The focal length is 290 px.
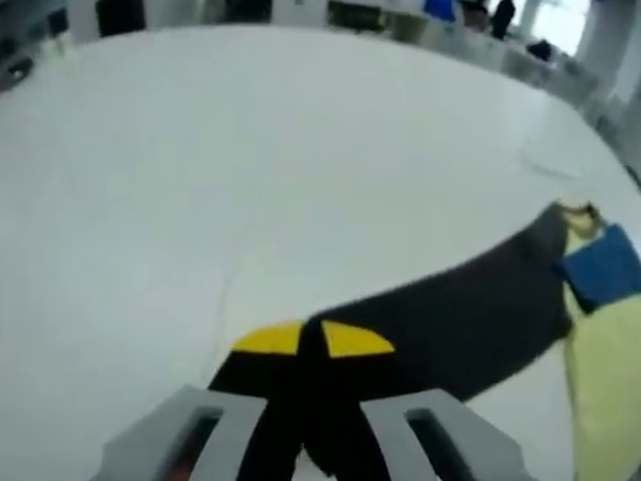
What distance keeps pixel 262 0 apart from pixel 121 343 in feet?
11.386

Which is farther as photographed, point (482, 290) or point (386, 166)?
point (386, 166)

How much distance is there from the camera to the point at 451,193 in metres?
0.323

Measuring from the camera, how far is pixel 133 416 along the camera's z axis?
0.145 m

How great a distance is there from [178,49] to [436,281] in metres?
0.729

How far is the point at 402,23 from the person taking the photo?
2119 mm

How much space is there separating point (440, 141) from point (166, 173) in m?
0.378

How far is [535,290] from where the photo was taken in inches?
9.83

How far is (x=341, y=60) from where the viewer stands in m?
0.546

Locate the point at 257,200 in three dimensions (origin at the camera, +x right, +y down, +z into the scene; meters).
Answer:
(-0.062, -0.039, 0.277)

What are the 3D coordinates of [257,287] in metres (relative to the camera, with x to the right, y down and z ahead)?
(-0.050, 0.038, 0.224)

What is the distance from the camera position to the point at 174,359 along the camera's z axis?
0.178 meters

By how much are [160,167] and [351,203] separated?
0.217 meters

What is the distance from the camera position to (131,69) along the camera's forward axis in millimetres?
449

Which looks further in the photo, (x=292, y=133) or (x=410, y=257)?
(x=292, y=133)

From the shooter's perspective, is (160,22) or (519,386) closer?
(519,386)

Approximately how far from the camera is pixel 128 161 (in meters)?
0.285

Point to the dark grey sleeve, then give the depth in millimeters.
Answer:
(462, 318), 226 millimeters
